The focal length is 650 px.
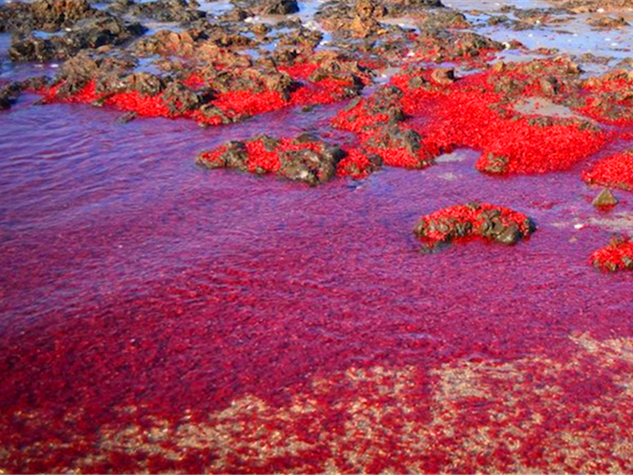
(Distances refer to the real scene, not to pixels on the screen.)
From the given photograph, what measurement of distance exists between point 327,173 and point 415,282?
910cm

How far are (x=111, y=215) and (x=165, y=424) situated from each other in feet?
40.5

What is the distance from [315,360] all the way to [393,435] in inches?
134

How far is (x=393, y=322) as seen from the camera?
19.8 m

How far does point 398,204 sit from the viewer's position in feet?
88.6

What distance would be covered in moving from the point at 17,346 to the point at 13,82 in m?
28.6

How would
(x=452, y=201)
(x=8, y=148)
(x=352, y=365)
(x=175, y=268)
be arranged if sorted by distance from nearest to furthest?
(x=352, y=365)
(x=175, y=268)
(x=452, y=201)
(x=8, y=148)

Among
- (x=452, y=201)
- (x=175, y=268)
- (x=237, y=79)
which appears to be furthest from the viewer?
(x=237, y=79)

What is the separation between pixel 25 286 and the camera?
21.3 meters

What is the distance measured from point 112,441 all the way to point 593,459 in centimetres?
1122

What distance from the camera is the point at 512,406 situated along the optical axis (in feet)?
54.6

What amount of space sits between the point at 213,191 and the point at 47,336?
35.5 ft

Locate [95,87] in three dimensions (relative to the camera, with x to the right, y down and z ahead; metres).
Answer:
(-13.42, -9.14, 39.69)

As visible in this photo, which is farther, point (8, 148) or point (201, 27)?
point (201, 27)

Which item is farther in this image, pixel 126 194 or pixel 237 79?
pixel 237 79

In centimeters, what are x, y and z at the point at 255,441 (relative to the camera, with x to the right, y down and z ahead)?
(-145, 482, 1548)

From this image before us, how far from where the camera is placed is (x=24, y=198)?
27.4 meters

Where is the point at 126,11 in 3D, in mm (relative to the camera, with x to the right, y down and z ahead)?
(-17857, -21190, 61323)

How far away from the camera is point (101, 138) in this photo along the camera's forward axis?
33854 millimetres

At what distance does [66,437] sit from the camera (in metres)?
15.6

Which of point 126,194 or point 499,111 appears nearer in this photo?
point 126,194

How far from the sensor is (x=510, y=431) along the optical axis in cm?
1587

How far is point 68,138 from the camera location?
33.9m
